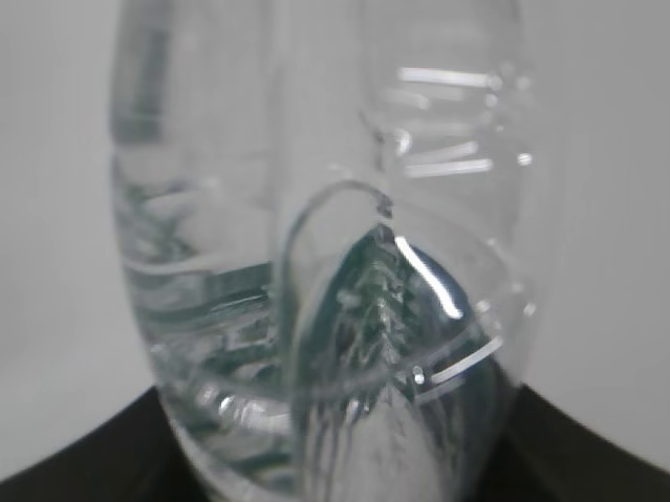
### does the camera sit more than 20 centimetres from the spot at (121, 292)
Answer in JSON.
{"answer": true}

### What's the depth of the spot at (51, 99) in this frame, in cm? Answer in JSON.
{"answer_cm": 26.4}

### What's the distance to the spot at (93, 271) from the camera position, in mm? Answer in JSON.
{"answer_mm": 302}

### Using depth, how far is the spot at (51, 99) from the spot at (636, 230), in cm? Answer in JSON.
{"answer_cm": 33.3}

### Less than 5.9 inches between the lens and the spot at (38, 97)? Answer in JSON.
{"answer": false}

